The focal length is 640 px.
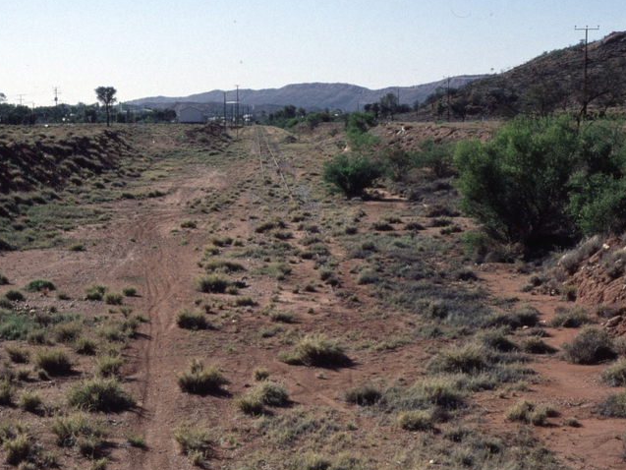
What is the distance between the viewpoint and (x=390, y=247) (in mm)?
24958

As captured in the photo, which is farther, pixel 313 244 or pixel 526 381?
pixel 313 244

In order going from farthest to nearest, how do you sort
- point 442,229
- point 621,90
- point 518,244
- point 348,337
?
1. point 621,90
2. point 442,229
3. point 518,244
4. point 348,337

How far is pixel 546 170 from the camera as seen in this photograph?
21281mm

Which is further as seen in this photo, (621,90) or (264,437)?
(621,90)

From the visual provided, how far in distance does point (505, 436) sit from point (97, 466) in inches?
215

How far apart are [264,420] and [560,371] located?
5727mm

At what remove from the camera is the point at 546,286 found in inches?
715

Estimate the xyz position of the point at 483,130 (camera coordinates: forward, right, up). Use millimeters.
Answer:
(46137, 12057, 7394)

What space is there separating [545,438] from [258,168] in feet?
179

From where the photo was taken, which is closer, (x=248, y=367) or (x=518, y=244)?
(x=248, y=367)

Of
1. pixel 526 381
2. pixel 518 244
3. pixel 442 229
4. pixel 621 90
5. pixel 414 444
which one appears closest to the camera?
pixel 414 444

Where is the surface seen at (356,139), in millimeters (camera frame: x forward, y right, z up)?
(59124, 3931, 8752)

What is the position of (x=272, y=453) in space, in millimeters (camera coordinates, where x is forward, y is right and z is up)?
(8647, -543, -2935)

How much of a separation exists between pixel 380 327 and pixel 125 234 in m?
17.2

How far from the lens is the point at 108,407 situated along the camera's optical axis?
10089 millimetres

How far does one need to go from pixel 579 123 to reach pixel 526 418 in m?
16.9

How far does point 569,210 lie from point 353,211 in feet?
53.3

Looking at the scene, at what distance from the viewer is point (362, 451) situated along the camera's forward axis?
863cm

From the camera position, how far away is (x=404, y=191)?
1724 inches

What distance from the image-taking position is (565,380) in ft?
37.7

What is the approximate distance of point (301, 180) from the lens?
172ft

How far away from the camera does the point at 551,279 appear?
18.2 meters
